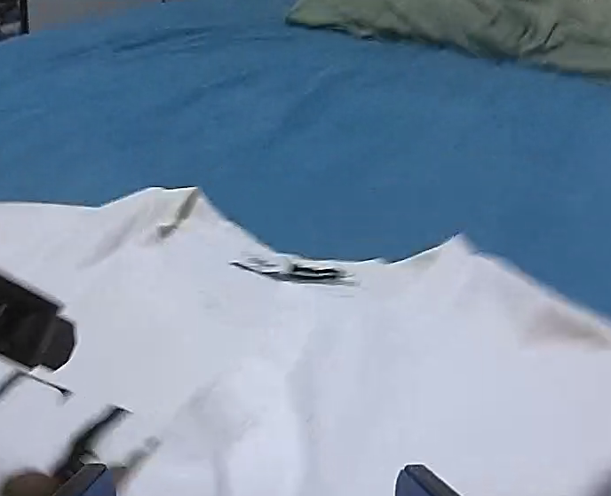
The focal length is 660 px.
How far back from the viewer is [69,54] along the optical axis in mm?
851

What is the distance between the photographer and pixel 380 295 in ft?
1.091

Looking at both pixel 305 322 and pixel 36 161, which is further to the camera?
pixel 36 161

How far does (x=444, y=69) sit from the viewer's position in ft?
3.019

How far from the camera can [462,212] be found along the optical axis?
0.452m

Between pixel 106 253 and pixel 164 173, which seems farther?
pixel 164 173

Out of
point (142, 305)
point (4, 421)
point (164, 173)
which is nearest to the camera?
point (4, 421)

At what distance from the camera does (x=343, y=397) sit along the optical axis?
0.266 m

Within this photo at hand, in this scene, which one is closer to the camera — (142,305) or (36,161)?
(142,305)

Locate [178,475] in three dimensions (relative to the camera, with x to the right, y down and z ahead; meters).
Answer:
(-0.045, 0.080, 0.223)

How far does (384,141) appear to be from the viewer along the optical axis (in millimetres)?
585

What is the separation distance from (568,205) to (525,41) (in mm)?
638

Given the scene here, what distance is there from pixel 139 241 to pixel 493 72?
0.723 m

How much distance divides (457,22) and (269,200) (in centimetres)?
76.1

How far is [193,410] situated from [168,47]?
762 millimetres

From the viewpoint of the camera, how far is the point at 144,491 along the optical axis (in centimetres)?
21.5

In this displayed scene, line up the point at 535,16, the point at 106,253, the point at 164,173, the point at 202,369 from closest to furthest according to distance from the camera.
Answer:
the point at 202,369, the point at 106,253, the point at 164,173, the point at 535,16

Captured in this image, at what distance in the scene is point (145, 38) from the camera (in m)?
0.953

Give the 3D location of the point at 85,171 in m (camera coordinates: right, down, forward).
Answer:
(-0.166, -0.061, 0.486)

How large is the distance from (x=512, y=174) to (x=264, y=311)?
0.300 m

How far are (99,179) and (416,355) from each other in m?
0.291

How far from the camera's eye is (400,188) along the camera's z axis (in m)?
0.489

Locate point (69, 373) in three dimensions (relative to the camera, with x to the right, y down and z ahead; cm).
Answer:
(-10.3, 5.4, 27.3)
